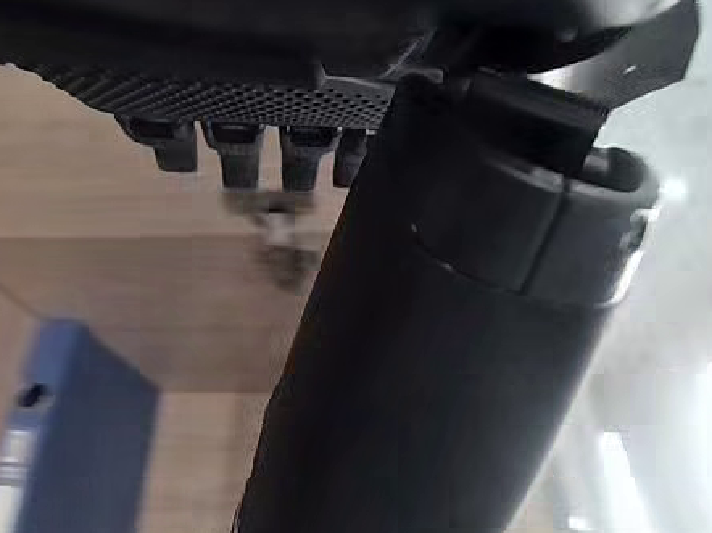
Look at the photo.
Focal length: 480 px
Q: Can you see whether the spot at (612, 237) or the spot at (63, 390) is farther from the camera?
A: spot at (63, 390)
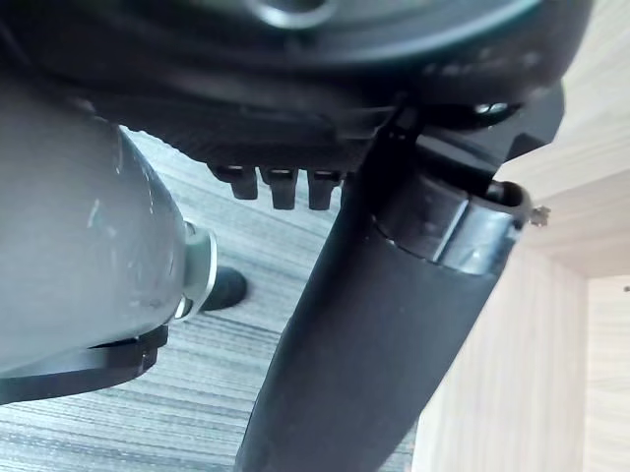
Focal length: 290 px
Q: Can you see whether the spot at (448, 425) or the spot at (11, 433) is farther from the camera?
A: spot at (448, 425)
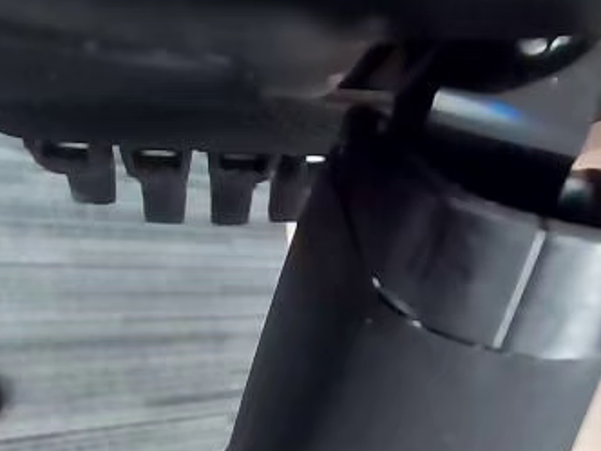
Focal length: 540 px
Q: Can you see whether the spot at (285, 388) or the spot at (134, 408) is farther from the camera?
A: spot at (134, 408)
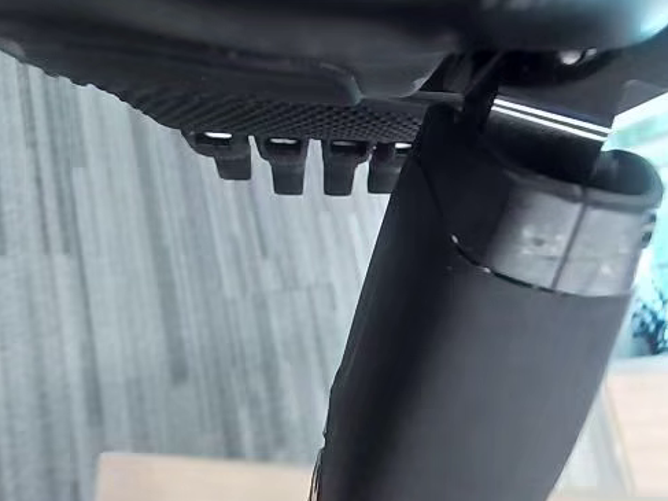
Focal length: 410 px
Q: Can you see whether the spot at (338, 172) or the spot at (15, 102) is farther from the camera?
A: spot at (15, 102)
